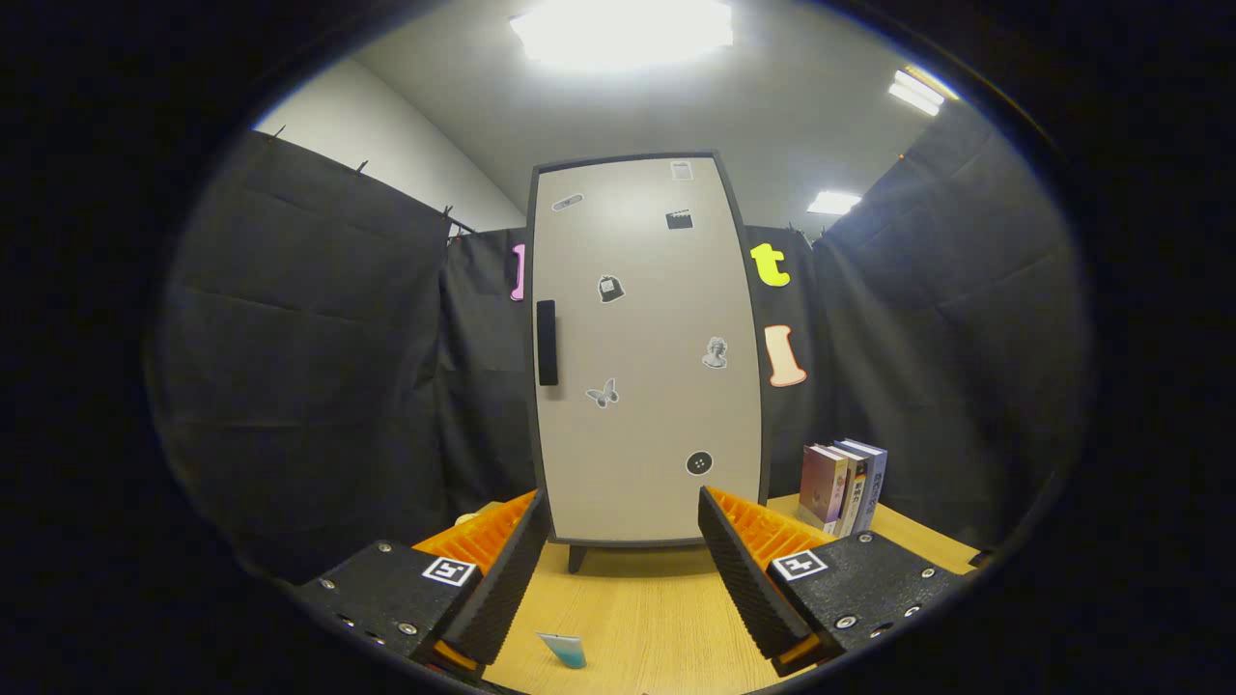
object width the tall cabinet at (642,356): 34.9 cm.
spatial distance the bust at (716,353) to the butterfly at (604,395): 18.6 cm.
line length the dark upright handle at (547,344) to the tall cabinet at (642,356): 14.3 cm.
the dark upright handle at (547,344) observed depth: 45.5 cm.
